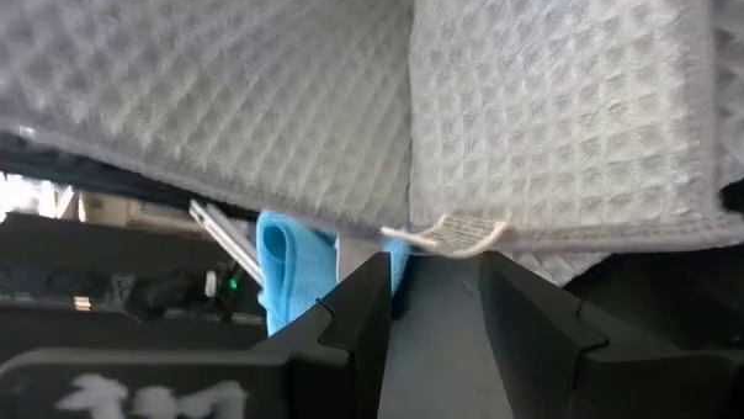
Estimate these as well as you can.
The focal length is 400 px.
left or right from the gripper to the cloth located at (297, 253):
left
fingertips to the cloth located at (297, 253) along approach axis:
0.117 meters
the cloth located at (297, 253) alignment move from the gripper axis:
left by 0.069 meters and down by 0.058 meters
